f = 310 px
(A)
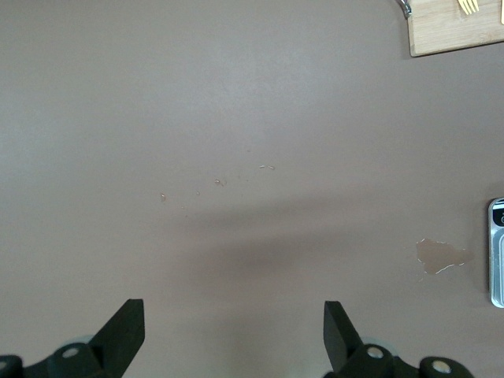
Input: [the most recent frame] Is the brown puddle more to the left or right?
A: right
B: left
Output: A
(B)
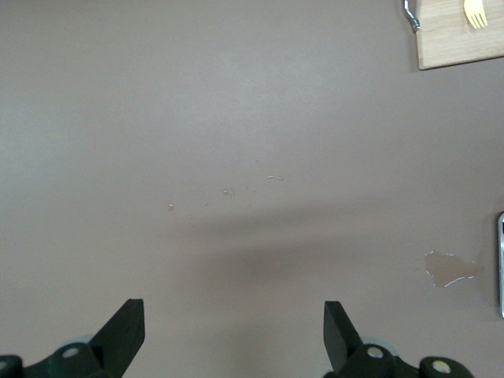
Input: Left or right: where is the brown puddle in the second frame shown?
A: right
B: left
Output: A
